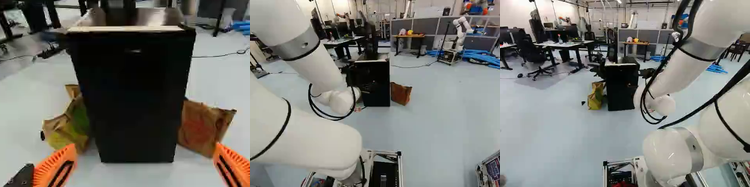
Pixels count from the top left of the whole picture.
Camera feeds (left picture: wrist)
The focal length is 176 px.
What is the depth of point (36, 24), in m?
3.221
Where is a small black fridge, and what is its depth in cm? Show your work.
Position in the image: (133, 98)
Endpoints: (79, 84), (185, 85)
Size in the image = √((185 − 79)² + (85 − 84)²) = 106 px
Actual size ≈ 44.2 cm
Distance from the camera = focal length × actual size / size in the image = 176 × 44.2 / 106 = 73.4 cm
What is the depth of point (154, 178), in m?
1.031
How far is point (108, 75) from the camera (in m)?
0.702
